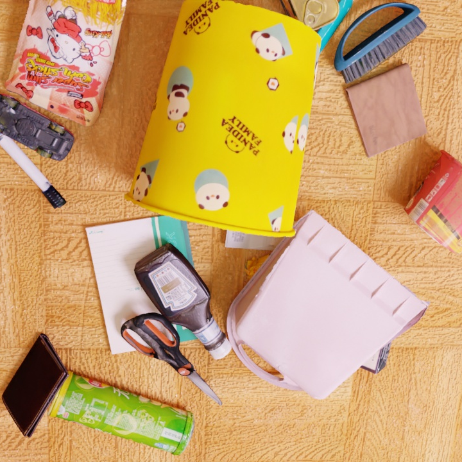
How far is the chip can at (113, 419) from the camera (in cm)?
92.3
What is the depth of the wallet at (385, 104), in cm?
88.8
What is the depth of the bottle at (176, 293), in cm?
89.7
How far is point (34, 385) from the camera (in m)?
0.88
